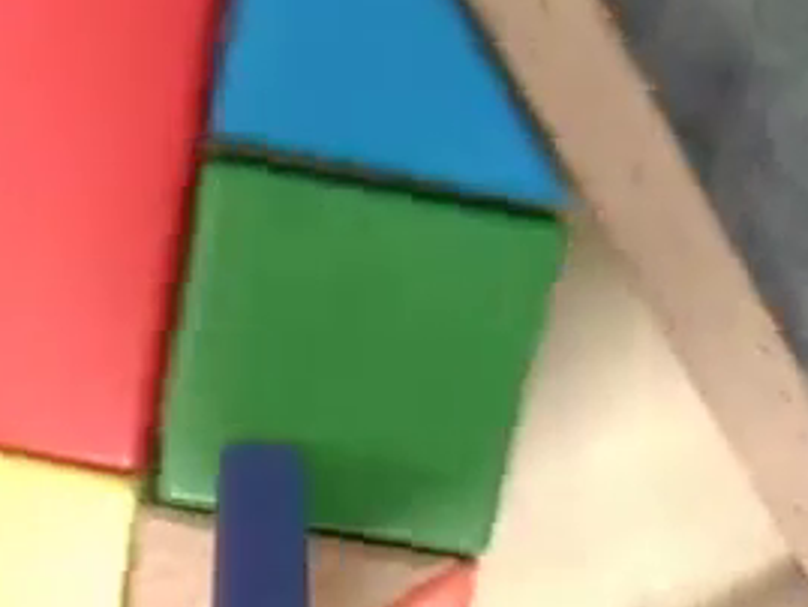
* **grip width for the green square:** 37 millimetres
